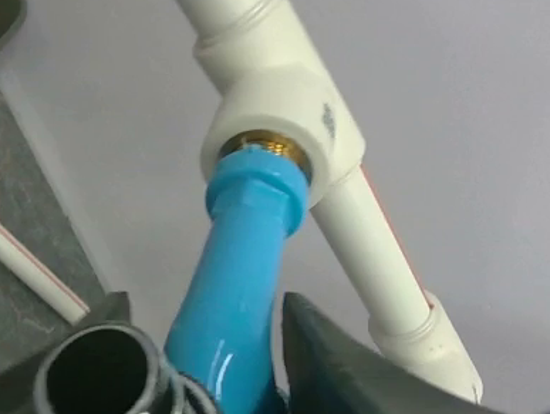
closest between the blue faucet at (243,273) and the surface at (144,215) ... the blue faucet at (243,273)
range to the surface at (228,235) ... 130 millimetres
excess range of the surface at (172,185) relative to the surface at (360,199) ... 414 millimetres
